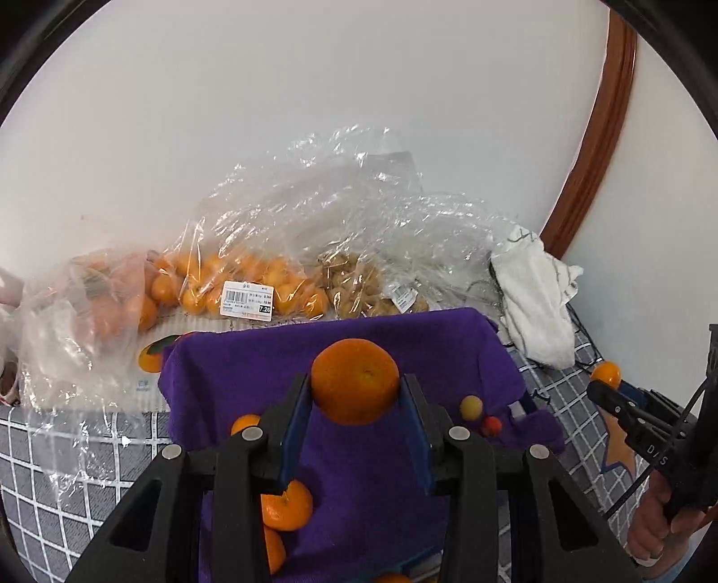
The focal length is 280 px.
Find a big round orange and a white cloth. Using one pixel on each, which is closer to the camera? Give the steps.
Big round orange: at (355, 375), depth ~ 10.6 cm
White cloth: at (537, 284), depth ~ 32.3 cm
Comparison: 10.6 < 32.3
Closer to the camera: big round orange
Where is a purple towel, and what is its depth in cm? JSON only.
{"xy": [375, 519], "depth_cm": 16.9}
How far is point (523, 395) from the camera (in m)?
0.254
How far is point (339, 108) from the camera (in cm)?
25.8
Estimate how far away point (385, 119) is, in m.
0.283
